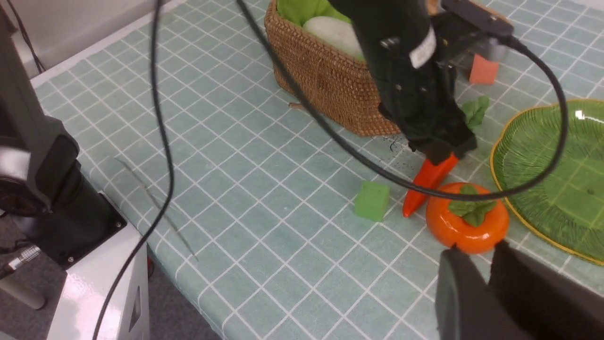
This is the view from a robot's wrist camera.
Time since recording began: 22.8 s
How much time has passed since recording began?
22.8 seconds have passed since recording began.
Looking at this photo, what's the depth of the spot at <335, 32>? (Unit: m) Return JSON.
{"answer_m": 0.615}
Could you estimate how far the point at <310, 135> is from the camera? (Unit: m) Return JSON.
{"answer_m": 0.649}
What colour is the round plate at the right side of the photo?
Green
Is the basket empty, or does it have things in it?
The basket has things in it.
i need the depth for the point at <85, 17>
(Unit: m) Return JSON.
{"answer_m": 0.888}
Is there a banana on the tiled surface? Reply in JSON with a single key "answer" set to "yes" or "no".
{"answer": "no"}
